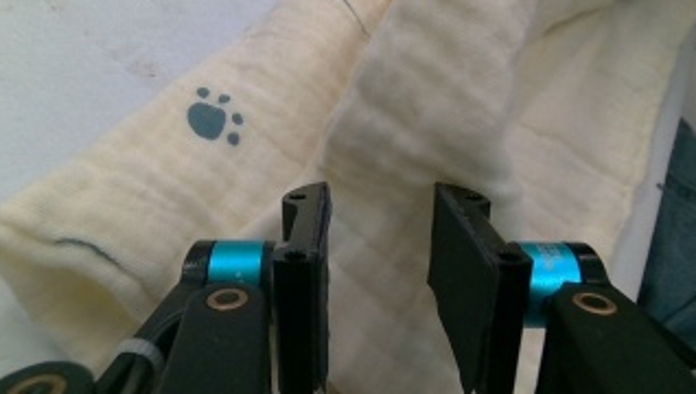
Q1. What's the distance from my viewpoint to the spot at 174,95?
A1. 12.9 centimetres

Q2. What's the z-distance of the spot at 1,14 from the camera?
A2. 13.7 centimetres

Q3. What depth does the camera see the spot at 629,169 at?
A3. 17.3 centimetres

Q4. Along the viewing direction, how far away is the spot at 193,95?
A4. 13.0 centimetres

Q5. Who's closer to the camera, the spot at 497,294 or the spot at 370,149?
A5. the spot at 497,294

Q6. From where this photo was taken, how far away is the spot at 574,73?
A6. 19.1 centimetres

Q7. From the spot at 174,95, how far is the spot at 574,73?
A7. 15.3 centimetres

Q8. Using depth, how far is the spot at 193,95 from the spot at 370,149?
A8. 5.2 centimetres

